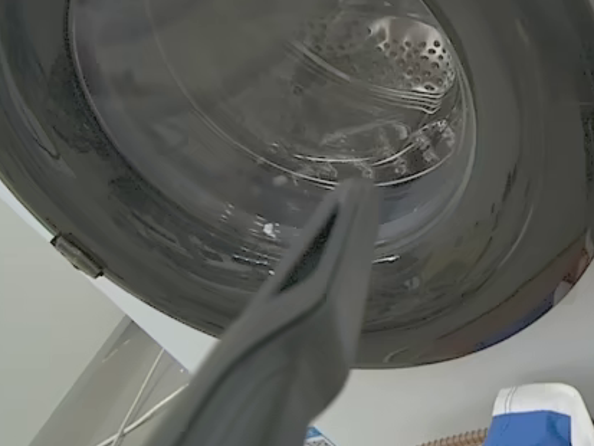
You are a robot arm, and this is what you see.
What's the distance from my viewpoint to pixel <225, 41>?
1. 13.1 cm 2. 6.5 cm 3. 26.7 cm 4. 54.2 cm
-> 4.
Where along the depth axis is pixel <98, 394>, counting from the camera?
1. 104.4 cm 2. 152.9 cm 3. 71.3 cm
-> 2.
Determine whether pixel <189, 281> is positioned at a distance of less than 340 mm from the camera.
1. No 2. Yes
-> 1.
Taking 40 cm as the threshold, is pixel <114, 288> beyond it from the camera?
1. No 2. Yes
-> 2.
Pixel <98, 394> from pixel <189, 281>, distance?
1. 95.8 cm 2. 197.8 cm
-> 1.
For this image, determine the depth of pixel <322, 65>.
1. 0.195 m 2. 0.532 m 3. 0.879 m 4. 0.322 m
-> 2.
